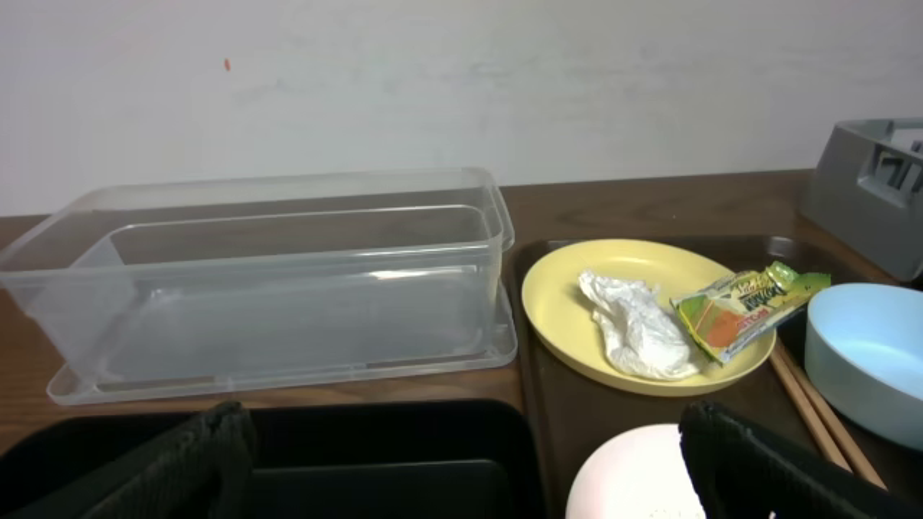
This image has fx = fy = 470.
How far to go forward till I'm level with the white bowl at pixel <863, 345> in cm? 20.1 centimeters.
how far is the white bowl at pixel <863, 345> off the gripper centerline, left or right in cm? Right: 28.5 centimeters.
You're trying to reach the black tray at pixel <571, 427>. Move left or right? Right.
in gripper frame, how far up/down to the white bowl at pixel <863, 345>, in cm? Down: 12.8 centimeters.
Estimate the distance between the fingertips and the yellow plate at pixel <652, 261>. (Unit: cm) 37.7 centimeters.
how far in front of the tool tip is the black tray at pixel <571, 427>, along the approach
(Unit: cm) 14.5 centimeters.
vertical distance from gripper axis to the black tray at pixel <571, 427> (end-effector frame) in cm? Down: 14.8 centimeters.
